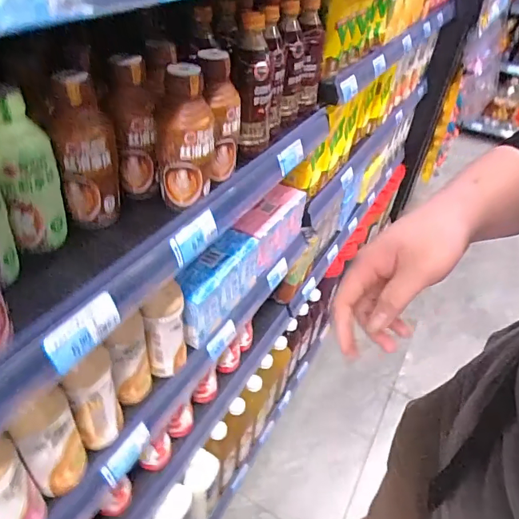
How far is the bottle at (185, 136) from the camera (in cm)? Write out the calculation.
Edge pixels: (185, 62), (185, 208)
Actual span ≈ 16.6 cm
Apparent span = 208 − 62 = 146 px
Focal length ≈ 440 px
Depth = focal length × actual span ÷ apparent span = 440 × 16.6 ÷ 146 = 50.0 cm
